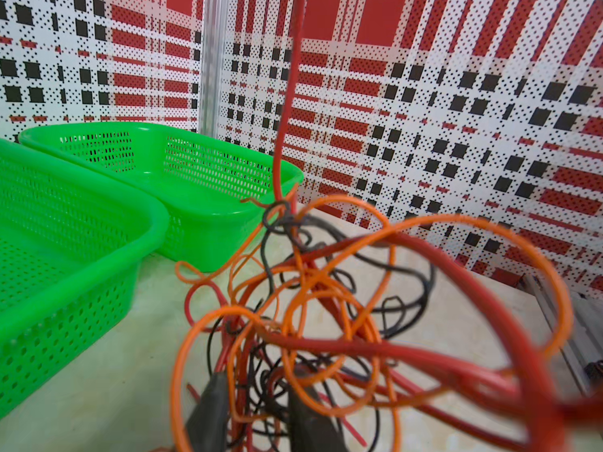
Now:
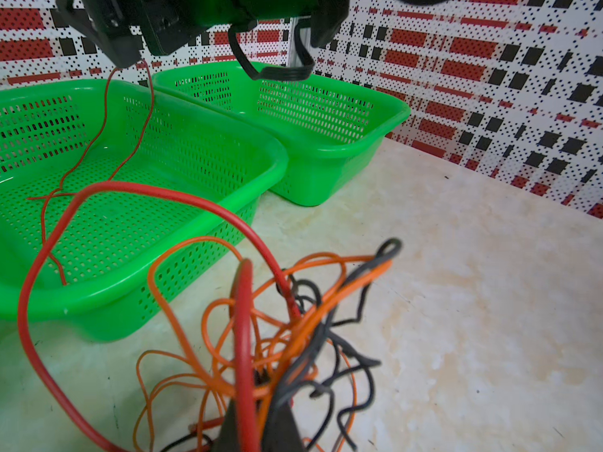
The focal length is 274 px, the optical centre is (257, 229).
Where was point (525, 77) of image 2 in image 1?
[392, 151]
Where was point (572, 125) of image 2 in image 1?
[430, 190]
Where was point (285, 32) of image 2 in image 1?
[194, 101]
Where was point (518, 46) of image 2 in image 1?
[383, 128]
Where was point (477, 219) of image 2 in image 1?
[370, 274]
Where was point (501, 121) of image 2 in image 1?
[380, 186]
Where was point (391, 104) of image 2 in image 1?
[288, 170]
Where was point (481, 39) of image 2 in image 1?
[356, 120]
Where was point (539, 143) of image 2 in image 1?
[410, 204]
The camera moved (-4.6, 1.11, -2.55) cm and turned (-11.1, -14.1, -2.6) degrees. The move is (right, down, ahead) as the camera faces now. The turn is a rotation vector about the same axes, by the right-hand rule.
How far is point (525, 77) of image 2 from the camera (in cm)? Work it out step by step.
Match in image 1: (392, 151)
Lens distortion: small, but non-square pixels can throw off triangulation
Estimated depth: about 44.8 cm
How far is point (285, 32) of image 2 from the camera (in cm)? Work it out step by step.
Match in image 1: (194, 101)
Lens distortion: small, but non-square pixels can throw off triangulation
Estimated depth: about 66.4 cm
